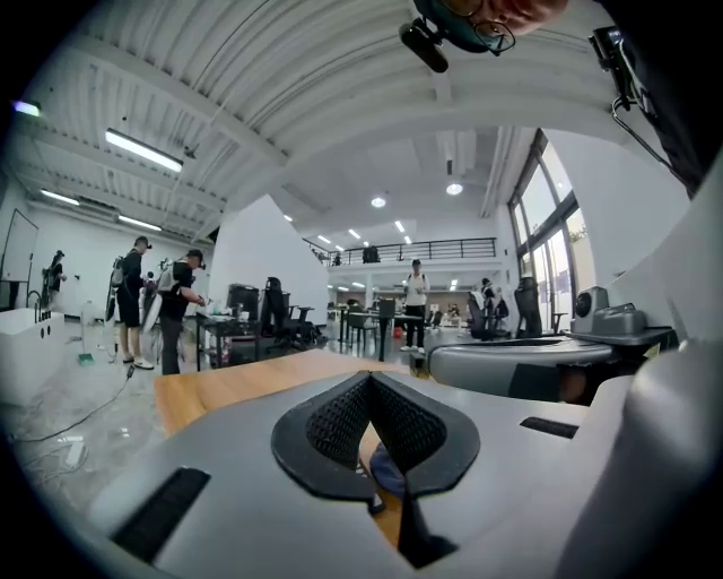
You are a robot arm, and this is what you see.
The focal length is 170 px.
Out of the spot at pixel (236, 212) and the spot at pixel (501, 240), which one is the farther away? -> The spot at pixel (501, 240).
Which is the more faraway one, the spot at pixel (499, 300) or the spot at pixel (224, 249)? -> The spot at pixel (499, 300).
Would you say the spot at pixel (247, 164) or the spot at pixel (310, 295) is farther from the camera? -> The spot at pixel (310, 295).
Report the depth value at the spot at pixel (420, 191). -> 580 cm.
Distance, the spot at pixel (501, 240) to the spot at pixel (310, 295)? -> 671 cm.
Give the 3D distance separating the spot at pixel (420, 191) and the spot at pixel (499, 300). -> 468 cm.
